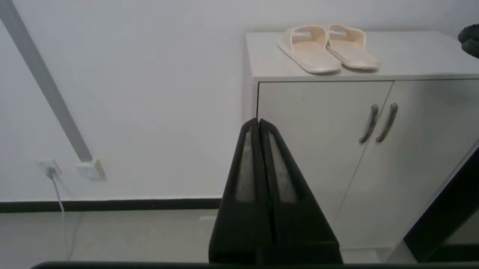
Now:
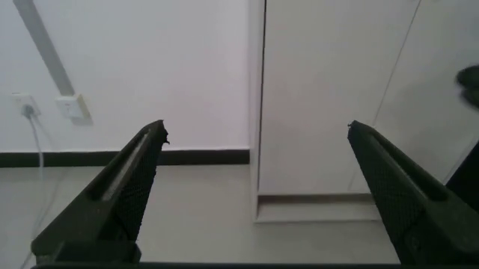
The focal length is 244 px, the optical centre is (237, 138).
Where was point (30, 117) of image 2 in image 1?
[52, 177]
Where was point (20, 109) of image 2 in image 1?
[44, 170]
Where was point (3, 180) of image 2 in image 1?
[27, 224]
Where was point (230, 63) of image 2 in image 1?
[227, 139]
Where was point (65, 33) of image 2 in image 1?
[87, 118]
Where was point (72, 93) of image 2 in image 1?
[91, 159]
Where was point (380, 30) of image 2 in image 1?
[340, 163]
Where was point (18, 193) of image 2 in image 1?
[42, 237]
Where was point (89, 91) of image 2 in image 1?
[105, 158]
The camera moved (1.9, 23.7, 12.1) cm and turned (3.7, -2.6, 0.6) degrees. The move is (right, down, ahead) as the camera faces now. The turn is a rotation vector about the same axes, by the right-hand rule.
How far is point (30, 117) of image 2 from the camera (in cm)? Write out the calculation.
In image 1: (52, 177)
Lens distortion: small
Without the rotation = (52, 177) rotated by (-3.7, 2.6, -0.6) degrees = (67, 194)
Shift in y = 194 - 117 = 77 px
Pixels from centre = 194 - 138 = 56 px
Depth = (focal length · move down - pixels from centre · move ahead) / shift = (244 · 23.7 - 56 · 12.1) / 77 = (5782.8 - 677.6) / 77 = 5105.2 / 77 = 66.3 cm
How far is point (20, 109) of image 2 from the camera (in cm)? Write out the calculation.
In image 1: (44, 170)
Lens distortion: small
Without the rotation = (44, 170) rotated by (-3.7, 2.6, -0.6) degrees = (60, 187)
Shift in y = 187 - 109 = 78 px
Pixels from centre = 187 - 138 = 49 px
Depth = (focal length · move down - pixels from centre · move ahead) / shift = (244 · 23.7 - 49 · 12.1) / 78 = (5782.8 - 592.9) / 78 = 5189.9 / 78 = 66.5 cm
